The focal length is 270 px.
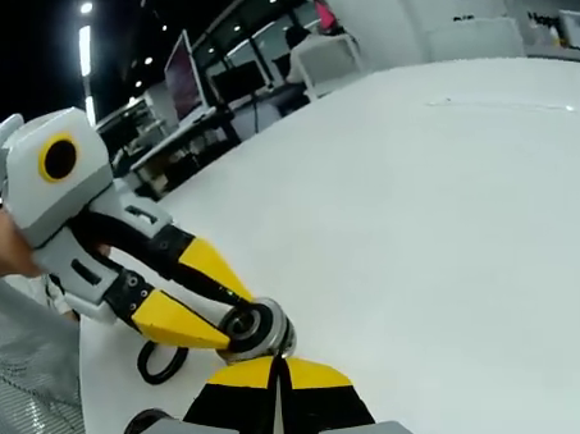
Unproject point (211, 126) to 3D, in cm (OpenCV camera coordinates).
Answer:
(-21.3, -25.1, 69.5)

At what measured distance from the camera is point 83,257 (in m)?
0.120

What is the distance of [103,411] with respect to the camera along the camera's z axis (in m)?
0.124

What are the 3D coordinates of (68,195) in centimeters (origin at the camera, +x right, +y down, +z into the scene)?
(-12.6, -1.3, 11.7)

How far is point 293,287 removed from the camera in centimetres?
17.1

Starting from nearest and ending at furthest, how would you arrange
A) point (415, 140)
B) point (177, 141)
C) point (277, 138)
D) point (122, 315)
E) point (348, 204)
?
point (122, 315)
point (348, 204)
point (415, 140)
point (277, 138)
point (177, 141)

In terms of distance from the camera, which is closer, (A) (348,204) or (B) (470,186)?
(B) (470,186)

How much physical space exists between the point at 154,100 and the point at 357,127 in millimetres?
4858

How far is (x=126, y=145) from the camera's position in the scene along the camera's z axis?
2799 mm

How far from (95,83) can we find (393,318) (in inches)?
173.99

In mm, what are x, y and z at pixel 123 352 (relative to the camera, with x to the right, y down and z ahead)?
(-140, 114, 176)

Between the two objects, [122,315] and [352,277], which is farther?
[352,277]

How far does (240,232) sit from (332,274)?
12.8 centimetres

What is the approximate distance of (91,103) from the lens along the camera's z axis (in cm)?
310.1

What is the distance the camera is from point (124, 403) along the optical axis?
127mm

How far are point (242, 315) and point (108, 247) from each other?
140 mm

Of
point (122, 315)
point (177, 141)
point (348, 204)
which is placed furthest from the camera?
point (177, 141)

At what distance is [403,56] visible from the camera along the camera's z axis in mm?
1817

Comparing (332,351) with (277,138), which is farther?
(277,138)

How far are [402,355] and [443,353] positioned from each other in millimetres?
19

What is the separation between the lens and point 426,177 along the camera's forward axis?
0.689 feet

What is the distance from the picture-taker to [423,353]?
98 mm

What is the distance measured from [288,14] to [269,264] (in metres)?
3.706
